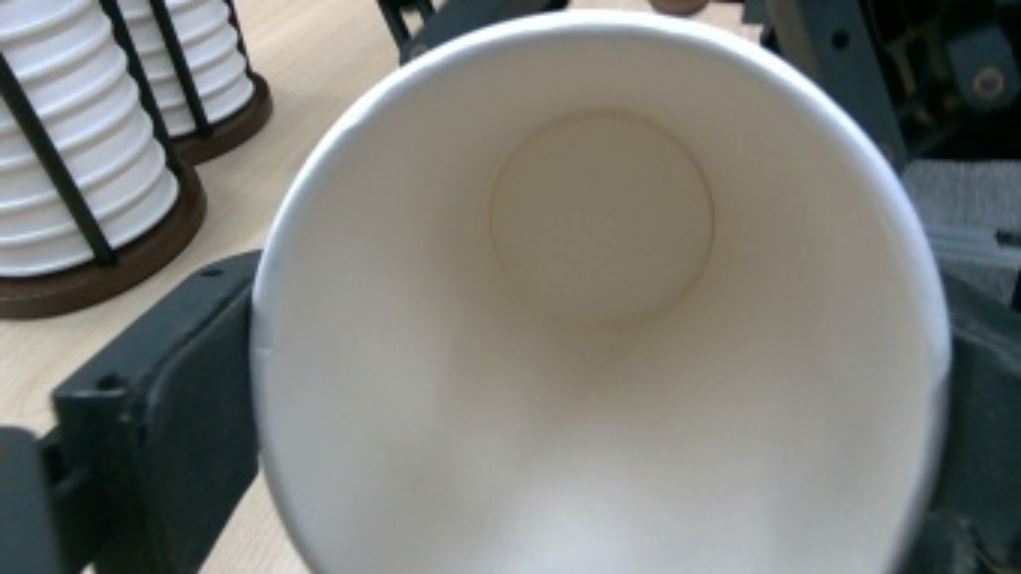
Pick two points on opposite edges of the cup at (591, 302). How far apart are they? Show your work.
Real size ~ 7.4 cm
Opposite edges: (253, 302), (944, 302)
Size in pixels = 944 - 253 = 691 px
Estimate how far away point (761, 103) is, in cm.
6.8
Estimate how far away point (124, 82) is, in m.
0.258
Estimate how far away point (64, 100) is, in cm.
23.0
